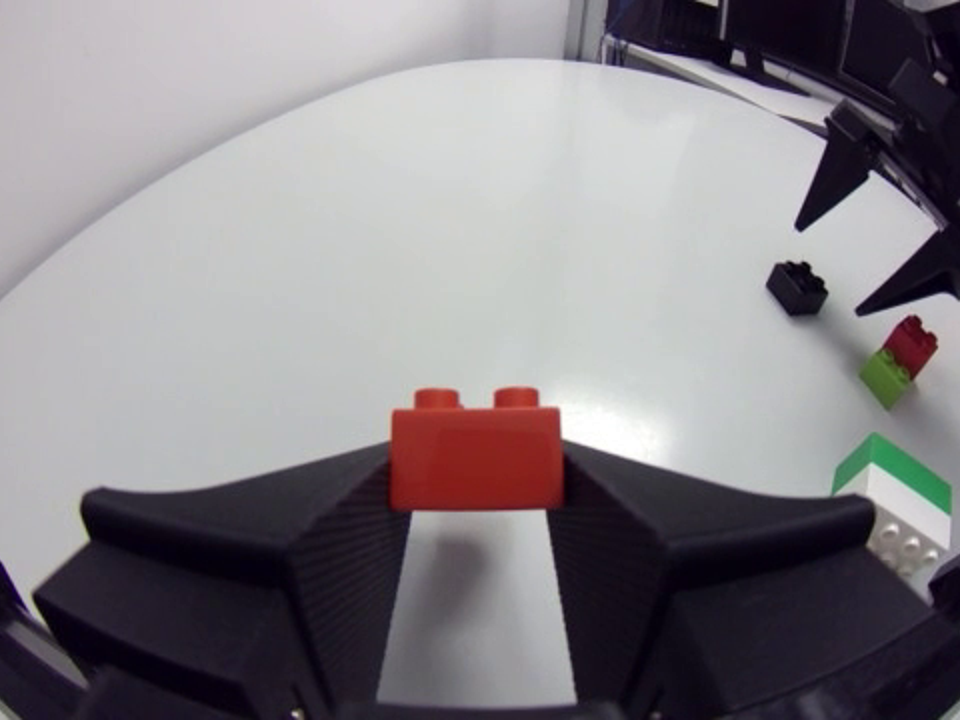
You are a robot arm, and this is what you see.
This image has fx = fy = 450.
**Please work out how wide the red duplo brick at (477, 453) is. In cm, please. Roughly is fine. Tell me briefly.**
Somewhere near 2 cm.

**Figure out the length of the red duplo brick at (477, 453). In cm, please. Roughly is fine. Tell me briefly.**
About 3 cm.

